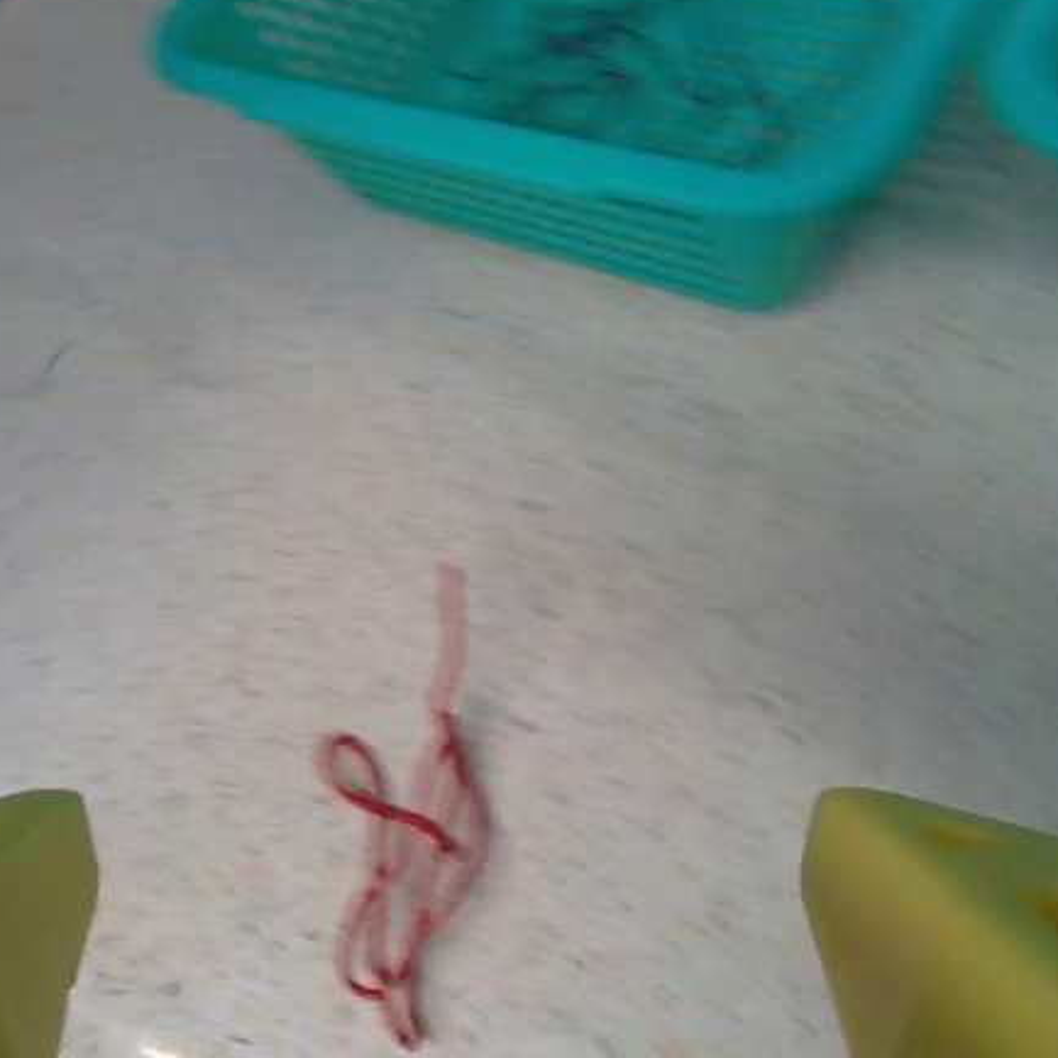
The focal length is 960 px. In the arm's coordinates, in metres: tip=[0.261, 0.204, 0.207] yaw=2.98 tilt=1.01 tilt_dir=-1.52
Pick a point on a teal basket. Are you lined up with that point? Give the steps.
Teal basket: at (384, 20)
Going straight down, the gripper lands at: (681, 949)
Error right in the image: about -0.072 m
Error up in the image: about 0.353 m
Image right, in the arm's axes = (cos(yaw), sin(yaw)) = (cos(2.98), sin(2.98)) = (-0.987, 0.161)
Image up, in the arm's axes = (-sin(yaw), cos(yaw)) = (-0.161, -0.987)
Move = error right * image right + error up * image up = -0.072 * (-0.987, 0.161) + 0.353 * (-0.161, -0.987) = (0.014, -0.360) m
New position = tip + move = (0.261, 0.204) + (0.014, -0.360) = (0.275, -0.156) m
Distance to move = sqrt(0.014^2 + (-0.360)^2) = 0.360 m
Lined up (within 0.02 m)? 0.360 >= 0.02, so no
